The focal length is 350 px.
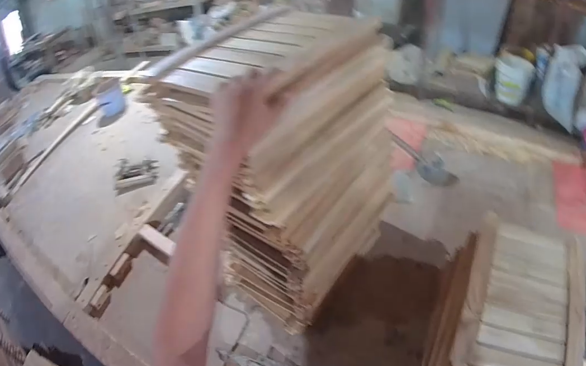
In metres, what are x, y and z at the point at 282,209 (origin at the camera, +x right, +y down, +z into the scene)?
(-0.019, 0.048, 0.630)

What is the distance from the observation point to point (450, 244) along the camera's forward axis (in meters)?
0.994

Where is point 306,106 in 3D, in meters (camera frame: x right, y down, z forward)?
(0.019, -0.129, 0.574)

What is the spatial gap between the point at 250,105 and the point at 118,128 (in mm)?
1845

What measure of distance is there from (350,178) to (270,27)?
388mm

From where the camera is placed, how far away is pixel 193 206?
14.87 inches

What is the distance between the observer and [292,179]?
623 mm

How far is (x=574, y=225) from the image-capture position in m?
0.944

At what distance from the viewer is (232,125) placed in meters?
0.418

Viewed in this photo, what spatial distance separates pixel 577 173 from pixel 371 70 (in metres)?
1.152

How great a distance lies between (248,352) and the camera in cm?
85.6

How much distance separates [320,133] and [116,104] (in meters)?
1.927

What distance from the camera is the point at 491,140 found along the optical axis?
4.404ft

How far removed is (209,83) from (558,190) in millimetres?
1275

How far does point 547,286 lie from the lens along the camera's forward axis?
2.019 ft

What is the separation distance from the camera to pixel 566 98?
220.2cm

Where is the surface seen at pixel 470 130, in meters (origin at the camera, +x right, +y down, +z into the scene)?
(0.799, -0.255, 1.416)
